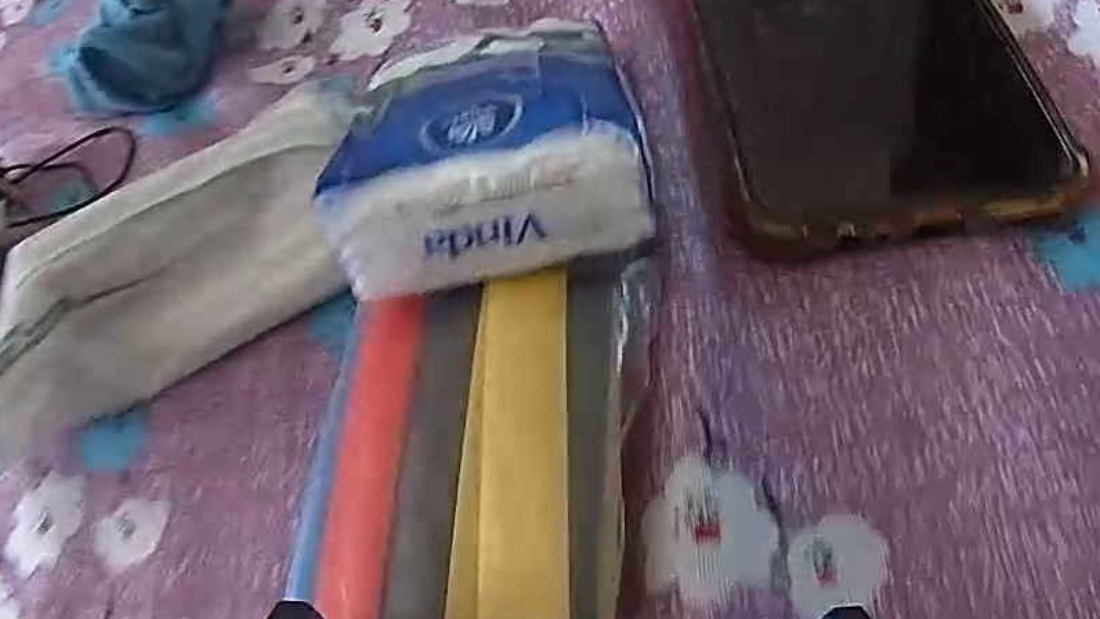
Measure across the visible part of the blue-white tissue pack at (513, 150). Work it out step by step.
Physical size ≈ 5.5 cm
Endpoints: (315, 193), (638, 124)
Apparent size = √((638 - 315)² + (193 - 124)²) = 330 px
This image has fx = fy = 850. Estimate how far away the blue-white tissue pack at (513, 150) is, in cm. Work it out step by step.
Distance = focal length · physical size / apparent size = 850 · 5.5 / 330 = 14.2 cm
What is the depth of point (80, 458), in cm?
17.6
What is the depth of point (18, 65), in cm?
30.0
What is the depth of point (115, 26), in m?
0.211
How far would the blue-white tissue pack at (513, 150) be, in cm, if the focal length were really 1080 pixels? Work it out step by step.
Distance = focal length · physical size / apparent size = 1080 · 5.5 / 330 = 18.0 cm
